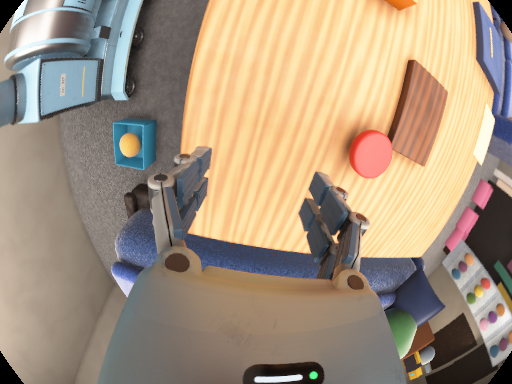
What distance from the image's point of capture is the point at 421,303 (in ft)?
1.668

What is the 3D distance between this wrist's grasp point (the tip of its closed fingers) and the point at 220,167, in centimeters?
8.5

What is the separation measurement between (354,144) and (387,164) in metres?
0.051

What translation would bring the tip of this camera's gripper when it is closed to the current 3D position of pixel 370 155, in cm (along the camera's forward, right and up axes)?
(1.7, 12.0, 3.8)

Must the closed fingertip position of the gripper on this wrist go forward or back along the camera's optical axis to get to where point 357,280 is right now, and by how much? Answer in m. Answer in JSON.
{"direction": "back", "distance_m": 0.094}

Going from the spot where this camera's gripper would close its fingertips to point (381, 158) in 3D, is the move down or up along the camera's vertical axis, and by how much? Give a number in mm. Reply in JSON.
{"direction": "up", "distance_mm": 36}

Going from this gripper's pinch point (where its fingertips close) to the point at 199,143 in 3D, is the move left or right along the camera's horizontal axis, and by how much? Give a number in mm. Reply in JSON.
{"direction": "left", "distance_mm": 69}

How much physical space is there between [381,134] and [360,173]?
5.0cm

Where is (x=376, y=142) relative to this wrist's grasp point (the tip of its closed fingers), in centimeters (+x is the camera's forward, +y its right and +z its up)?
(0.9, 12.5, 5.1)

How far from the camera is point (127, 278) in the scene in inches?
21.88

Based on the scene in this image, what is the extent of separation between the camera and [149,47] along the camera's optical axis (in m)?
0.628

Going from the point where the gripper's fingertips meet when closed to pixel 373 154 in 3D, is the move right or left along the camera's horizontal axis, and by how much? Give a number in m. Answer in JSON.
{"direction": "right", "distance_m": 0.124}

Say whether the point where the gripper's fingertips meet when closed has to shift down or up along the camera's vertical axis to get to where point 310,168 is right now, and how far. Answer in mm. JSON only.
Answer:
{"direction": "up", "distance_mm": 27}

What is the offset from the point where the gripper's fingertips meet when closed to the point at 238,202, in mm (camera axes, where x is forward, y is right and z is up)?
(91, -26, -15)

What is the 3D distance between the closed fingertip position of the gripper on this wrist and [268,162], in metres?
0.072

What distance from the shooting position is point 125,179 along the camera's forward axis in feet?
3.363

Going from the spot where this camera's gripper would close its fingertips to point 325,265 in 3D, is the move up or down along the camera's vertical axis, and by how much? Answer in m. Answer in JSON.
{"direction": "down", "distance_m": 0.047}

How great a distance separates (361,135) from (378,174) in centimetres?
5.2

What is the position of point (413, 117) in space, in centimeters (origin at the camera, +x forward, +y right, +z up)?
(15.6, 20.2, 9.5)

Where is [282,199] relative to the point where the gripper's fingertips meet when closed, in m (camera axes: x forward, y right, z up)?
(0.087, 0.032, -0.011)
